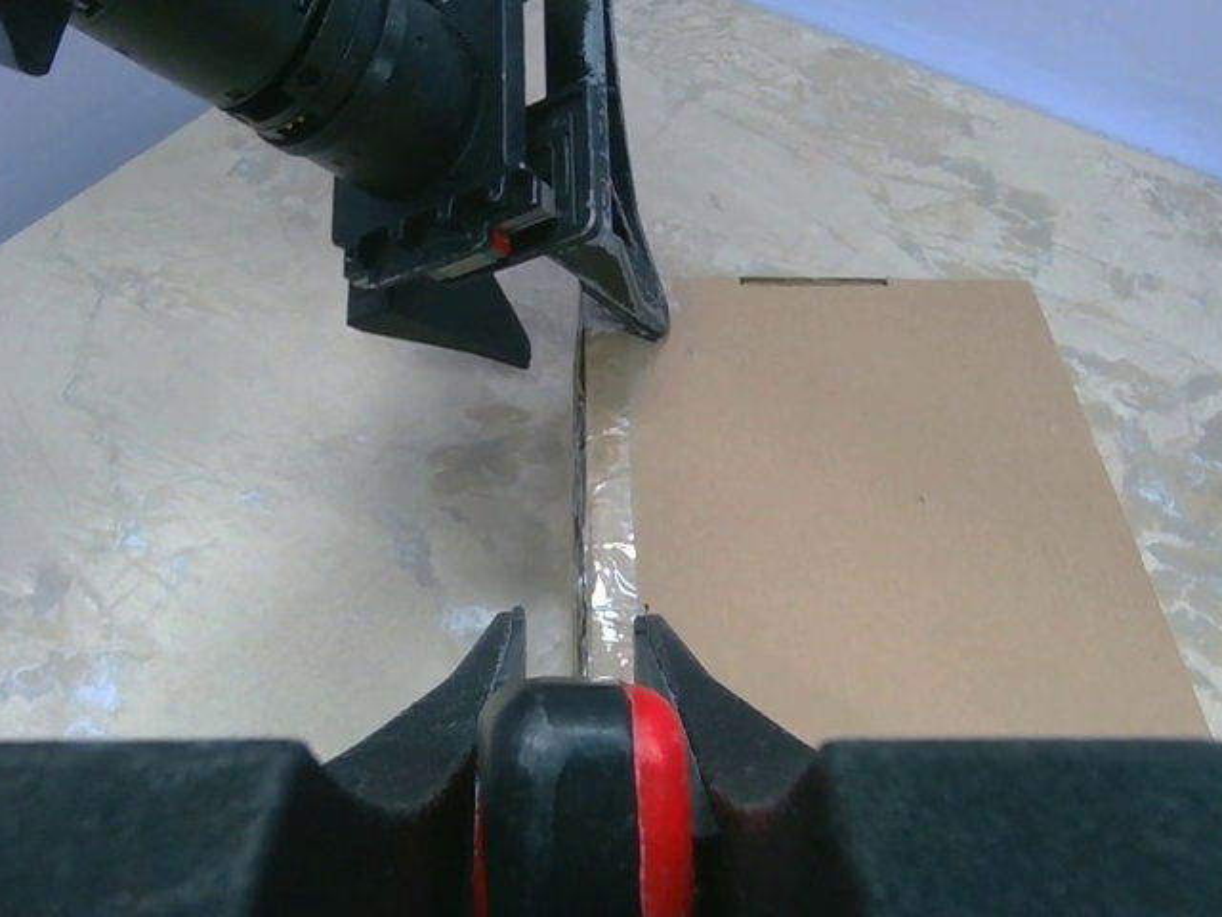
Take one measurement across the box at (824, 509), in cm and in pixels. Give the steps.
Physical size ≈ 19.1 cm
Edge pixels: (581, 513), (1118, 505)
Apparent size = √((1118 - 581)² + (513 - 505)²) = 537 px
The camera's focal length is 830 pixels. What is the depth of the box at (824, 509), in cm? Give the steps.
Depth = focal length · physical size / apparent size = 830 · 19.1 / 537 = 29.5 cm
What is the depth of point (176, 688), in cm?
29.9
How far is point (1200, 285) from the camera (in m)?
0.423
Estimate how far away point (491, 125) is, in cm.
23.8
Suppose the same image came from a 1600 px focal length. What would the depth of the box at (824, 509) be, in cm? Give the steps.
Depth = focal length · physical size / apparent size = 1600 · 19.1 / 537 = 56.9 cm
